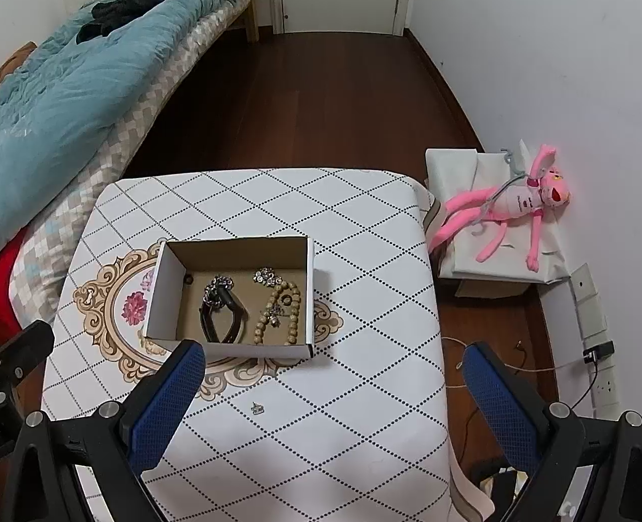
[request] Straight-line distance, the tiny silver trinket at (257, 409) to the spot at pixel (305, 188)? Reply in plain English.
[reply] Roughly 12.3 inches.
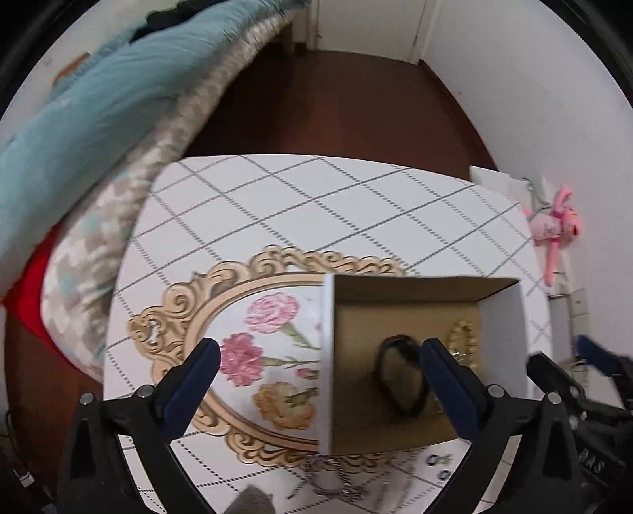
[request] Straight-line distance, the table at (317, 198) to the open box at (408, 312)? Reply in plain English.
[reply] Roughly 6.0 inches.
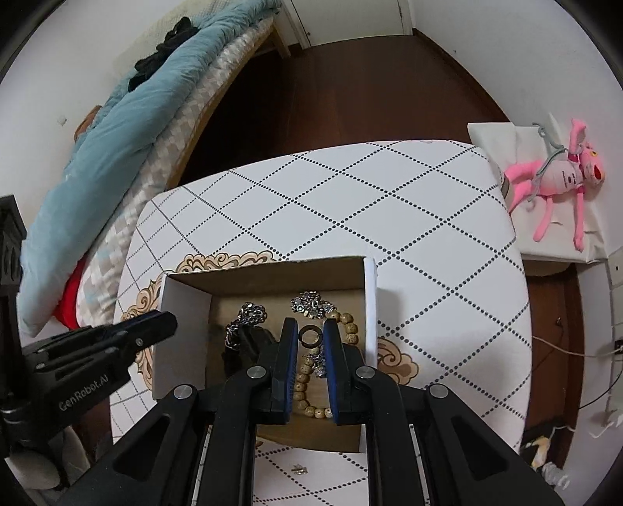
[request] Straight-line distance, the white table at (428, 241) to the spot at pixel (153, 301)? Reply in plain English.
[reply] Roughly 13.6 inches.
